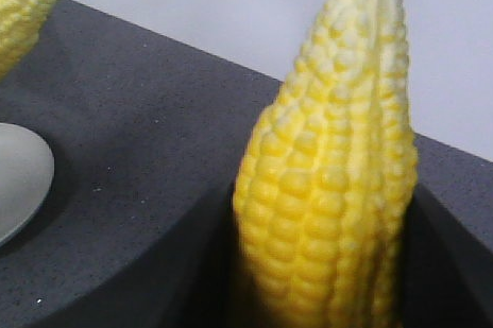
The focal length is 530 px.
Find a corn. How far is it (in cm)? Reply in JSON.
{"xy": [327, 174], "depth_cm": 9.1}
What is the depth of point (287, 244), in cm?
9.1
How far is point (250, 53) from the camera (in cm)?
75.1
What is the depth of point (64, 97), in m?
0.71
